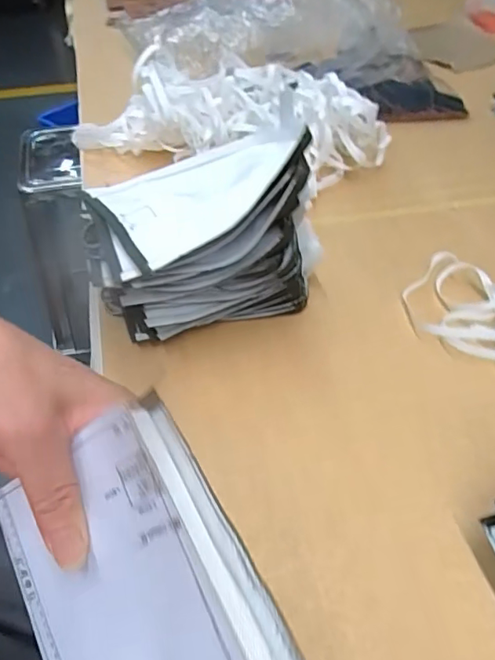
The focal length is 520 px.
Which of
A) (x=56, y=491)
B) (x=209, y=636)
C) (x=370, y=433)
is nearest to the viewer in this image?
(x=209, y=636)

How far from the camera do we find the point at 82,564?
21.9cm

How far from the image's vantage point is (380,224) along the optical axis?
25.39 inches

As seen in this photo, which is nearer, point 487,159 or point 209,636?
point 209,636

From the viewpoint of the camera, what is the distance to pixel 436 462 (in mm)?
418

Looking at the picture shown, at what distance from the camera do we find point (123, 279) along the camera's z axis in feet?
1.329

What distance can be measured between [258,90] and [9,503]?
622mm

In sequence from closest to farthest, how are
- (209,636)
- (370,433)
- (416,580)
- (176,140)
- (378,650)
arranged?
1. (209,636)
2. (378,650)
3. (416,580)
4. (370,433)
5. (176,140)

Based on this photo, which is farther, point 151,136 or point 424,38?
point 424,38

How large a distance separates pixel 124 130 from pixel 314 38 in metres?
0.441

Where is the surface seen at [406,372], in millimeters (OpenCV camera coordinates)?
(144, 39, 481)

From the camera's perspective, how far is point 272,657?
0.190 metres

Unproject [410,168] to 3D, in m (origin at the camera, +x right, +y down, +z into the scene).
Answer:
(0.216, -0.214, 0.718)

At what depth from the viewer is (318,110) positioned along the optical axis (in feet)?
2.278

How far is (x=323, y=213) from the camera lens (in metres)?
0.657

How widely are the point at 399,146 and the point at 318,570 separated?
598 mm

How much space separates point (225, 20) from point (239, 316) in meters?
0.620

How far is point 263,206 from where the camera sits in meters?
0.415

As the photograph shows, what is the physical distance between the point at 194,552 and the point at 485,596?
250mm

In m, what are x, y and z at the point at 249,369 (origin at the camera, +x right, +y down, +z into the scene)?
(0.001, 0.036, 0.478)

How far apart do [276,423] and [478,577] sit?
181mm

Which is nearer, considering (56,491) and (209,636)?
(209,636)

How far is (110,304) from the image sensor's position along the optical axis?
19.90 inches
